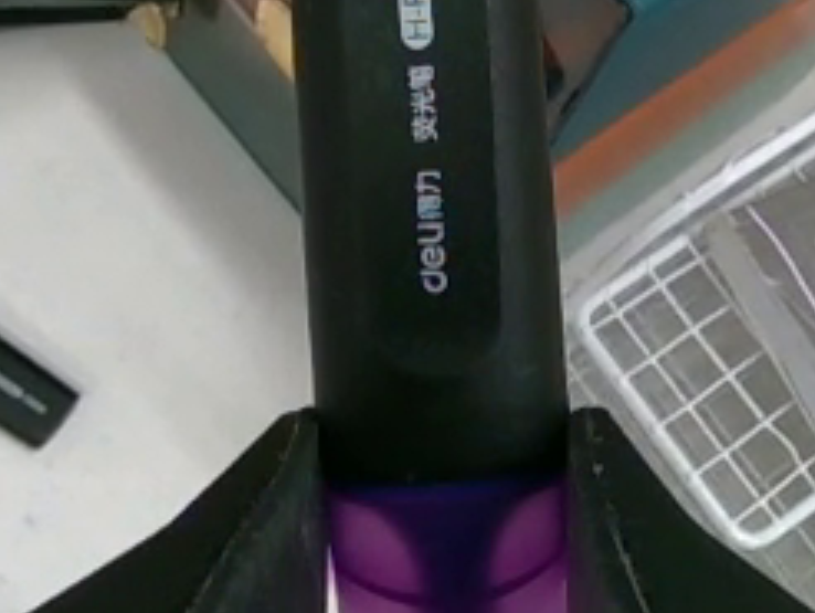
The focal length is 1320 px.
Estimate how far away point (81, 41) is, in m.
0.504
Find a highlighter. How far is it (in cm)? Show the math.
Location: (435, 303)
Opposite edges: (306, 268), (554, 253)
Span in pixels = √((554 - 306)² + (268 - 253)²) = 248 px
True span ≈ 2.6 cm
Depth = focal length · true span / span in pixels = 1320 · 2.6 / 248 = 13.8 cm
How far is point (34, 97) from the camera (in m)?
0.490
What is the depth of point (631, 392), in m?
0.279
